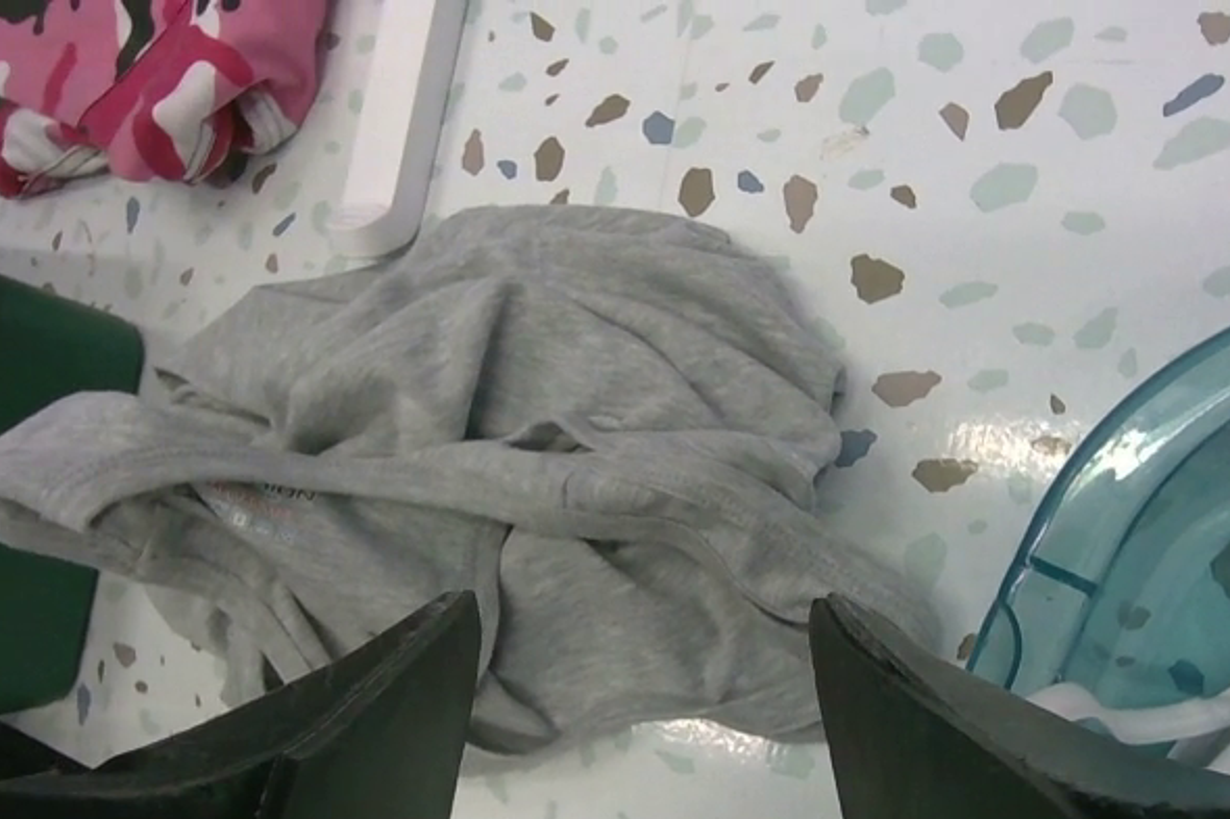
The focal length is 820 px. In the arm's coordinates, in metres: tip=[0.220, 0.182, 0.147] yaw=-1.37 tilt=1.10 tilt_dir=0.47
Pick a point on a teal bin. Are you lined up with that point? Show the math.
Teal bin: pixel (40, 349)
Where the gripper would land if lowered vertically: (835, 625)
Error right in the picture ≈ -0.366 m
Error up in the picture ≈ 0.134 m
Picture right, in the arm's axes = (cos(yaw), sin(yaw)) = (cos(-1.37), sin(-1.37)) = (0.199, -0.980)
Picture up, in the arm's axes = (-sin(yaw), cos(yaw)) = (0.980, 0.199)
Move = error right × picture right + error up × picture up = -0.366 × (0.199, -0.980) + 0.134 × (0.980, 0.199) = (0.058, 0.385) m
New position = tip + move = (0.220, 0.182) + (0.058, 0.385) = (0.278, 0.567) m
Length of the move = √(0.058² + 0.385²) = 0.389 m
Lined up (within 0.02 m)? 0.389 ≥ 0.02, so no
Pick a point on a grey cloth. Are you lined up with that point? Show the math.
Grey cloth: pixel (559, 415)
Where the gripper would land if lowered vertically: (835, 625)
Error right in the picture ≈ -0.081 m
Error up in the picture ≈ 0.070 m
Picture right, in the arm's axes = (cos(yaw), sin(yaw)) = (cos(-1.37), sin(-1.37)) = (0.199, -0.980)
Picture up, in the arm's axes = (-sin(yaw), cos(yaw)) = (0.980, 0.199)
Move = error right × picture right + error up × picture up = -0.081 × (0.199, -0.980) + 0.070 × (0.980, 0.199) = (0.052, 0.093) m
New position = tip + move = (0.220, 0.182) + (0.052, 0.093) = (0.272, 0.275) m
Length of the move = √(0.052² + 0.093²) = 0.107 m
Lined up (within 0.02 m)? 0.107 ≥ 0.02, so no
